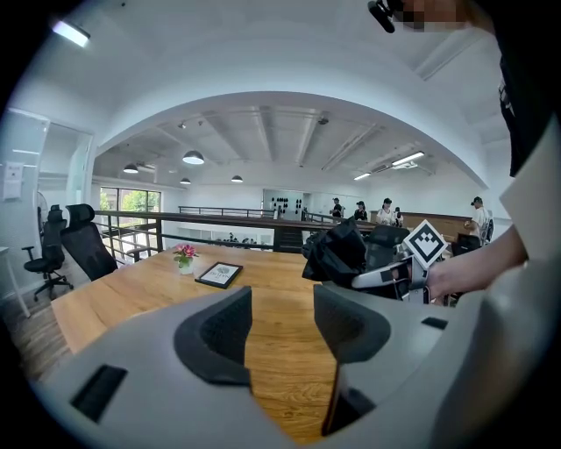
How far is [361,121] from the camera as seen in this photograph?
2.414 m

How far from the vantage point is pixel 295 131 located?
3697 mm

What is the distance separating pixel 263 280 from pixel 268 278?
31mm

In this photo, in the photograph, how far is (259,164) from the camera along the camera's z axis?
553.9 centimetres

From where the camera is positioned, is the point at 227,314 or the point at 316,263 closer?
the point at 227,314

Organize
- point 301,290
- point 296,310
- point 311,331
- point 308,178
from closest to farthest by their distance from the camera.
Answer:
point 311,331 < point 296,310 < point 301,290 < point 308,178

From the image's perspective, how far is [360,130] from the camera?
2860 millimetres

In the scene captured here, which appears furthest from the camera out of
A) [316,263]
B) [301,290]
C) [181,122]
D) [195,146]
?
[195,146]

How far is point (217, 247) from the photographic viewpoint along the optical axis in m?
0.927

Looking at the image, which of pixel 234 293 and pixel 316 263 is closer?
pixel 234 293

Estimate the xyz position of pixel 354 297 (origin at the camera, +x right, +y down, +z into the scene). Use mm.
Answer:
(40, 42, 61)

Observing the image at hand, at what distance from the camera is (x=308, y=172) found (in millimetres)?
5452

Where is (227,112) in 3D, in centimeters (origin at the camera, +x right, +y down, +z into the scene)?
(-118.5, -243.5, 233.2)

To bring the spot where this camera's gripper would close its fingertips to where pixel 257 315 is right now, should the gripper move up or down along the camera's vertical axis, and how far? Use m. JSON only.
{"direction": "down", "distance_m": 0.240}

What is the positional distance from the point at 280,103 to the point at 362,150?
13.327ft

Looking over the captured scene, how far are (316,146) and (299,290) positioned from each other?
4.953 metres

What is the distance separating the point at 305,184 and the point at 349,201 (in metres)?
2.031

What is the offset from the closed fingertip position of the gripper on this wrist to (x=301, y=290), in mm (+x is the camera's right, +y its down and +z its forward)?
(77, 236, 405)

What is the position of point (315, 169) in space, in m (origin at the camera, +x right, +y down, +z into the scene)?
(1.495, -2.273, 5.434)

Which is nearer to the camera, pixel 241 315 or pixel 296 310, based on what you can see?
pixel 241 315

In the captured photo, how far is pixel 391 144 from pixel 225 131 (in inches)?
203.95

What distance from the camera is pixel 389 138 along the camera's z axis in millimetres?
2721

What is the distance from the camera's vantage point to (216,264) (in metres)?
0.653

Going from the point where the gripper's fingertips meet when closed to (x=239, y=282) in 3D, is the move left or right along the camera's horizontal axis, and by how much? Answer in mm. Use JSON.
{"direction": "left", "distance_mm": 186}

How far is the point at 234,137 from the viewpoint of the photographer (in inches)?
160.14

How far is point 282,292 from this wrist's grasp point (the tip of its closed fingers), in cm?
45.0

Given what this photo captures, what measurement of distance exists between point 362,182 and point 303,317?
634.6cm
